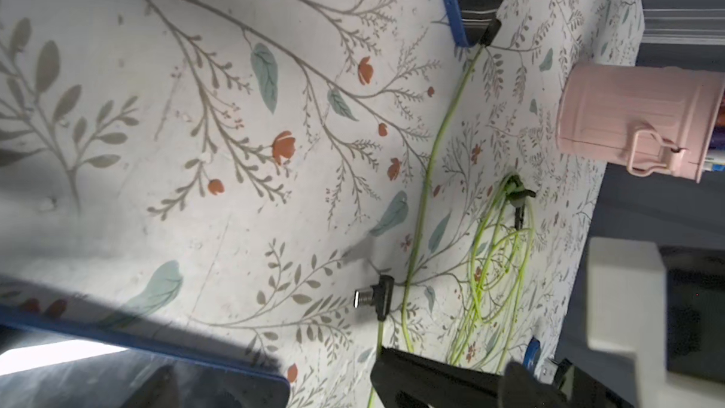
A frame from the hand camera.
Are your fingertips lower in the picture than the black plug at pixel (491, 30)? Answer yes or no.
Yes
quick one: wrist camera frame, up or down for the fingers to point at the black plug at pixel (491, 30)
Up
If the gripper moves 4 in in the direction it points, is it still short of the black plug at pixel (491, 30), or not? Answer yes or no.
Yes
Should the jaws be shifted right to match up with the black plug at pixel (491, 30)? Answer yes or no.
Yes
